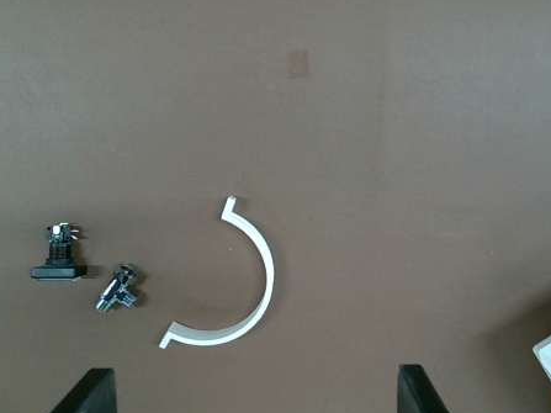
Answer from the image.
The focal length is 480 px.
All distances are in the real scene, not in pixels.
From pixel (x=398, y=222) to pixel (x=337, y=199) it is 0.077 metres.
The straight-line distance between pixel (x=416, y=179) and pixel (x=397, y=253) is 0.089 metres.
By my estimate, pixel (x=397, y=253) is 0.559 metres from the camera.
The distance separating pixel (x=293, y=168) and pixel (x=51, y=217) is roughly 0.288 metres.
